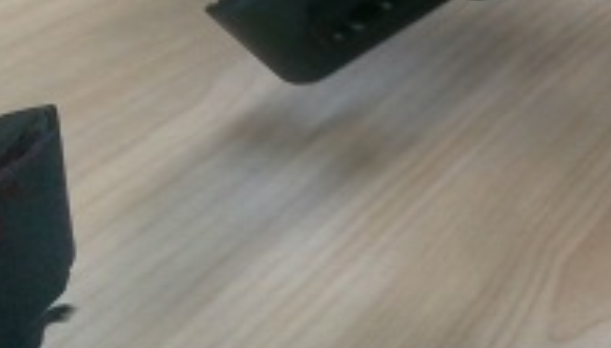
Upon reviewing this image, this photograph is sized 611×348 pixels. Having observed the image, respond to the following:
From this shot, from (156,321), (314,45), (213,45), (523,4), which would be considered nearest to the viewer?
(314,45)

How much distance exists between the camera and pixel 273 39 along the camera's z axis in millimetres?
124

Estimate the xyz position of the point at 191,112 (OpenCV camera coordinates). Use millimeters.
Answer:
(-36, -20, 223)

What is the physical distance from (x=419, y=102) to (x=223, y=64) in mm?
68

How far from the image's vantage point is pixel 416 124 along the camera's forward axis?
0.225 m

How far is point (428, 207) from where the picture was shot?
0.209m

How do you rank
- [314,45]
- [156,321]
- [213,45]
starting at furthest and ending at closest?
[213,45] → [156,321] → [314,45]

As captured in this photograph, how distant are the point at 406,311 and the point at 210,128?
0.083m

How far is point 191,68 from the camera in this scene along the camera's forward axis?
0.233 meters

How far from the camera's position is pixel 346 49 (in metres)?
0.125

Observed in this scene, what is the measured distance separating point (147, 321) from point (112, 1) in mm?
122

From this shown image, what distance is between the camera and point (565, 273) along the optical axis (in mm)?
199

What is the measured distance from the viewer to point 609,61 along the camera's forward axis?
24.6 cm

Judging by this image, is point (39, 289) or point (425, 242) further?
point (425, 242)

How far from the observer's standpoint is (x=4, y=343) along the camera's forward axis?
0.075 m

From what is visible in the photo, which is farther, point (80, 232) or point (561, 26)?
point (561, 26)

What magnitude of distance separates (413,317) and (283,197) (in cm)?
5.1

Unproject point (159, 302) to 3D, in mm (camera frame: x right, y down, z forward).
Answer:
(-39, 34, 189)

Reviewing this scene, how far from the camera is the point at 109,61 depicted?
0.763 ft

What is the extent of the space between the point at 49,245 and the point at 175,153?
0.439ft

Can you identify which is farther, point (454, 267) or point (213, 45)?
point (213, 45)

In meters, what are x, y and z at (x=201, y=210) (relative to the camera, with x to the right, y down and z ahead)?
(-0.030, 0.010, 0.204)

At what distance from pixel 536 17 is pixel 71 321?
0.192 m
